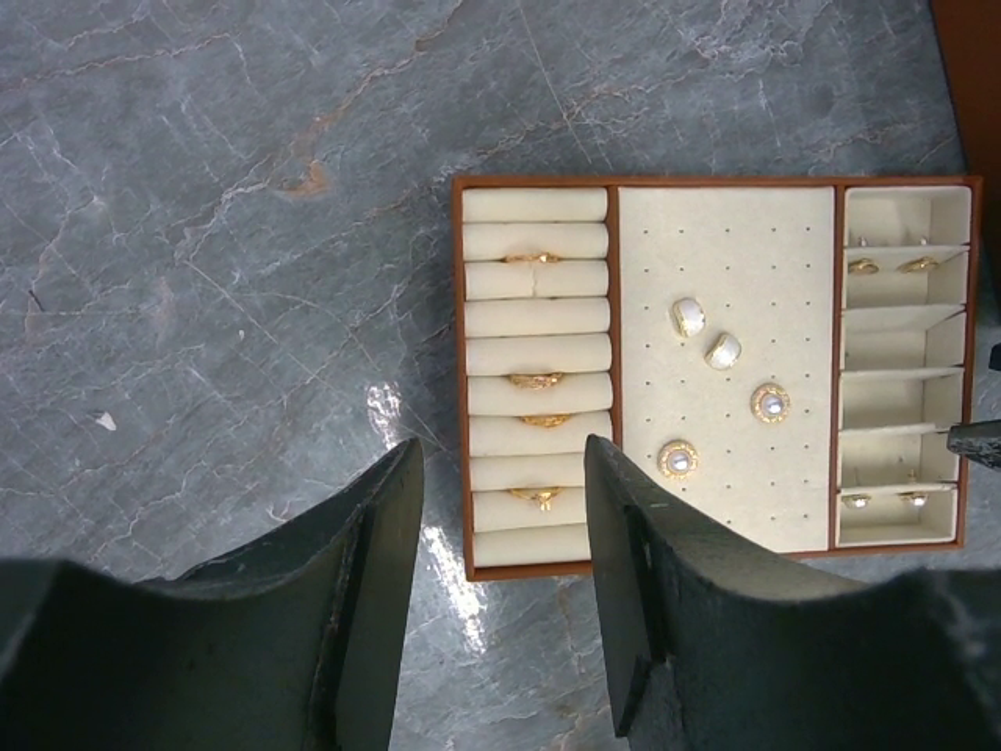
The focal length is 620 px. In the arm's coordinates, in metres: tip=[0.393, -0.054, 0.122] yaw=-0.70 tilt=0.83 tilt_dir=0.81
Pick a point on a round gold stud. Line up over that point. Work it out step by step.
Round gold stud: pixel (770, 402)
Where the gripper would land: (490, 414)
Gap right in the image ≈ 0.111 m
Gap up in the image ≈ 0.003 m
Image right, in the arm's axes = (cos(yaw), sin(yaw)) = (cos(-0.70), sin(-0.70)) = (0.765, -0.644)
Image up, in the arm's axes = (-sin(yaw), cos(yaw)) = (0.644, 0.765)
Move = gap right × image right + gap up × image up = 0.111 × (0.765, -0.644) + 0.003 × (0.644, 0.765) = (0.087, -0.069) m
Target = tip + move = (0.393, -0.054) + (0.087, -0.069) = (0.480, -0.123) m
Distance to move = √(0.087² + (-0.069)²) = 0.111 m
Lined up already (within 0.02 m)? 0.111 ≥ 0.02, so no
